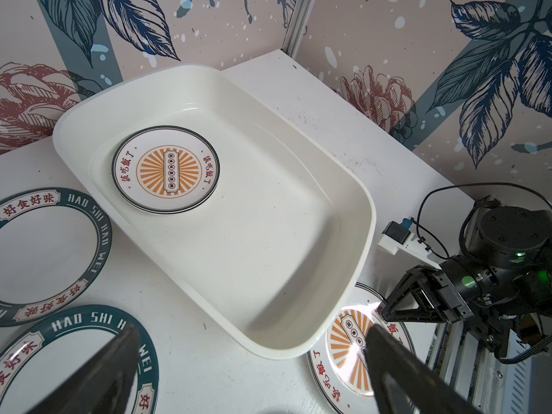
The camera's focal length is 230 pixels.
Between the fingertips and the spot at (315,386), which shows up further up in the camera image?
The fingertips.
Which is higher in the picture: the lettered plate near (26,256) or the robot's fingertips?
The lettered plate near (26,256).
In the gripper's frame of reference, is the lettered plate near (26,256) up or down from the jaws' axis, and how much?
5 inches down.
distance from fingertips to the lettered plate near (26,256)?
15 inches.
